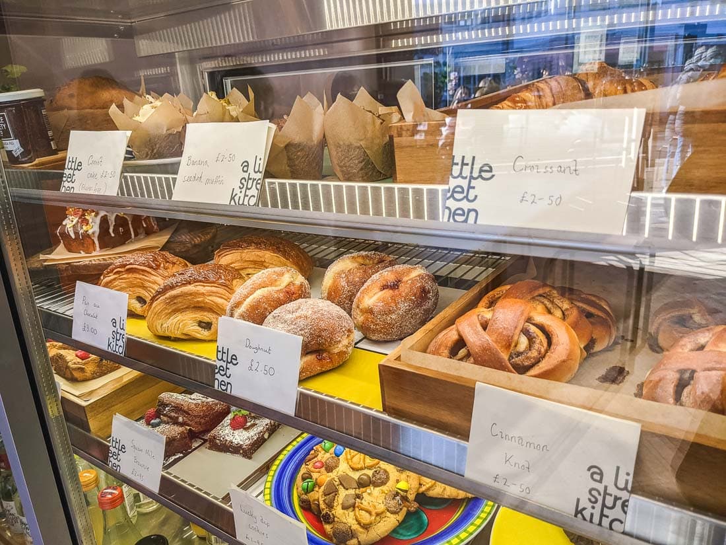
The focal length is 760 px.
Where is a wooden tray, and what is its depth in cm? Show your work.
Pixel: (115, 401)
Edge pixels: (66, 419), (179, 386)
Apparent size = sqrt((179 - 66)^2 + (419 - 386)^2) = 118 px
Actual size: about 14.5 cm
Depth = focal length * actual size / apparent size = 760 * 14.5 / 118 = 93.4 cm
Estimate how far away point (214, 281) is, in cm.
77.4
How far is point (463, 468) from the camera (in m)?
0.559
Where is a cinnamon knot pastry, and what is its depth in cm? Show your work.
Pixel: (512, 341)
Edge pixels: (441, 332), (583, 353)
Apparent size = sqrt((583 - 441)^2 + (353 - 332)^2) = 144 px
Actual size: about 10.7 cm
Depth = focal length * actual size / apparent size = 760 * 10.7 / 144 = 56.5 cm
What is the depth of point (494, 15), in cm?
62.8
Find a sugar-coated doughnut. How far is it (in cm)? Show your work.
Pixel: (396, 302)
Edge pixels: (356, 326), (435, 278)
Apparent size = sqrt((435 - 356)^2 + (326 - 278)^2) = 92 px
Actual size: about 8.5 cm
Depth = focal length * actual size / apparent size = 760 * 8.5 / 92 = 70.2 cm
